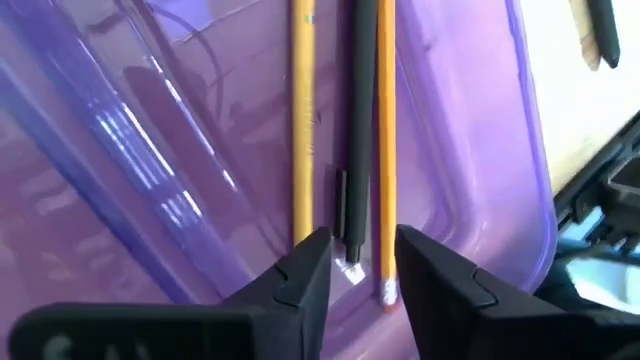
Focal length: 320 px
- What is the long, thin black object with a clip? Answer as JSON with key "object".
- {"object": "pen"}
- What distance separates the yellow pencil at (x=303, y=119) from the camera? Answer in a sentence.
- I'd say 12.4 cm.
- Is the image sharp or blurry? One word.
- Blurry
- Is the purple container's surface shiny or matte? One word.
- Shiny
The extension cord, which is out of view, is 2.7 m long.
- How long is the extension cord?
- 2.7 m long
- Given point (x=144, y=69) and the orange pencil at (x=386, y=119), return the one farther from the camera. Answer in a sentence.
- It's the orange pencil at (x=386, y=119).
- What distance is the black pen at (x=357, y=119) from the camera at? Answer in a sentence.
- I'd estimate 13.2 cm.
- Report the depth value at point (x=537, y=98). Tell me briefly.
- Close to 20.1 cm.
